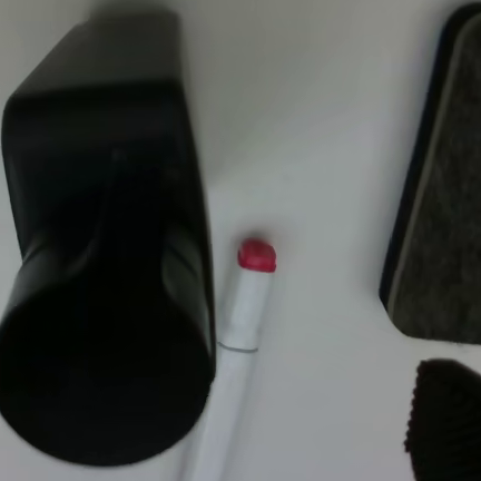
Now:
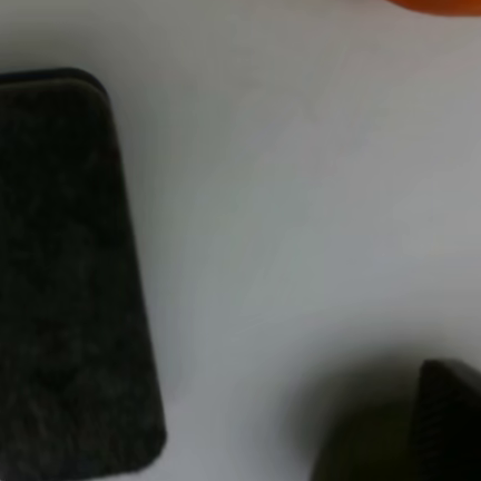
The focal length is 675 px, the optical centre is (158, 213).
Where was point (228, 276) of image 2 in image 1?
out of view
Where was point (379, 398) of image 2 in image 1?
out of view
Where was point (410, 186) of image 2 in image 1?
out of view
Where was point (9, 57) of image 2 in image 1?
out of view
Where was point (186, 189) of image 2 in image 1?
out of view
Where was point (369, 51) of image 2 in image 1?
out of view
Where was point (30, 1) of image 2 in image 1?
out of view
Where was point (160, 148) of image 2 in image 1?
out of view
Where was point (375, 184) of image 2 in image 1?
out of view
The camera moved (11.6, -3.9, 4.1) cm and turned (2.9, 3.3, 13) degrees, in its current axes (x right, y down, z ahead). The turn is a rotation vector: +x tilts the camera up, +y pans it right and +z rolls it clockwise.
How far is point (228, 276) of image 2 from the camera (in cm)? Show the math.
Match in image 1: out of view, so can't triangulate
Depth by eye ≈ 19.0 cm
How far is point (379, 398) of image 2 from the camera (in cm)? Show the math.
Match in image 1: out of view, so can't triangulate
Depth by eye ≈ 21.4 cm
